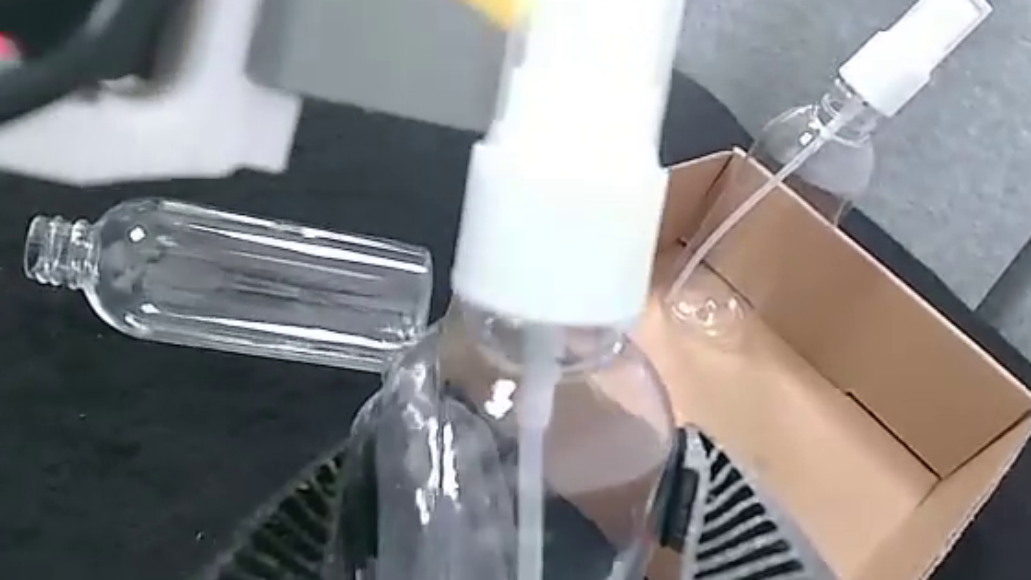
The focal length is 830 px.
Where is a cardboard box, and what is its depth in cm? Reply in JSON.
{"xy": [849, 400], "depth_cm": 34.7}
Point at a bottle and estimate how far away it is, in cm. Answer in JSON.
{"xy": [170, 271], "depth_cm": 23.8}
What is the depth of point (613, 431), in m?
0.114
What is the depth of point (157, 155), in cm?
8.8
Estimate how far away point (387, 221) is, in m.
0.331
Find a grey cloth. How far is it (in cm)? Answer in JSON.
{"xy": [989, 148], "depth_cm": 44.4}
